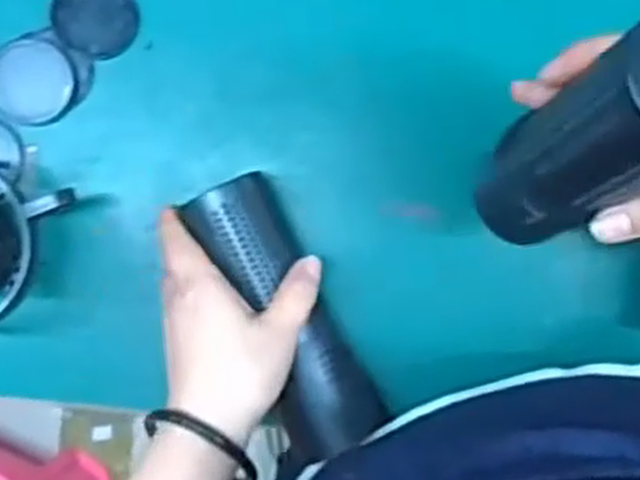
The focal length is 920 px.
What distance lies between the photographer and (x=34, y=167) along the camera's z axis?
22.02 inches

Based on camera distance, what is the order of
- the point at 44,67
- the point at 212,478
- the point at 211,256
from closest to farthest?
the point at 212,478 → the point at 211,256 → the point at 44,67

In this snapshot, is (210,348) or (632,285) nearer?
(210,348)

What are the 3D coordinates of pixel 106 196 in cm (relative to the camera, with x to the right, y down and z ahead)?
(-13.2, -2.7, 57.1)

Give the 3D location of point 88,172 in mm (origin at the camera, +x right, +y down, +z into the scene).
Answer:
(-142, -42, 566)

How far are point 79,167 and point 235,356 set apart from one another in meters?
0.183

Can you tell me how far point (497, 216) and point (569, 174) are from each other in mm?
76

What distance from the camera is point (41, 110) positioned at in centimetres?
55.7

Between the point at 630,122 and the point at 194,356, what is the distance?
240mm

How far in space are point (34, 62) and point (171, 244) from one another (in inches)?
5.90

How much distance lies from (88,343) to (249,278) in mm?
159

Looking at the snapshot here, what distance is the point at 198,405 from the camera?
44.7 cm

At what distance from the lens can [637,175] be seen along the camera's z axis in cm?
34.5

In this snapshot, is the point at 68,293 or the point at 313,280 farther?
the point at 68,293

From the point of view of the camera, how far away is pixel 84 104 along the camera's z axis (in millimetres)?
559

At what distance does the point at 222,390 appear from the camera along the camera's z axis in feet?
1.477

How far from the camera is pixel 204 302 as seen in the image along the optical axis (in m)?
0.473

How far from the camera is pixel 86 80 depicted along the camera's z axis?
1.829 ft

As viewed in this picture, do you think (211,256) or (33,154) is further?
(33,154)

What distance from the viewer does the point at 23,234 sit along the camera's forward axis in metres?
0.508

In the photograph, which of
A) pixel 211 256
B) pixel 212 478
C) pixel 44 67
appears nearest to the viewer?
pixel 212 478

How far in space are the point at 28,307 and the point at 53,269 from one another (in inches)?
1.16

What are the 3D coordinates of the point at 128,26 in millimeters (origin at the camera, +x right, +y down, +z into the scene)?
(-115, -128, 554)
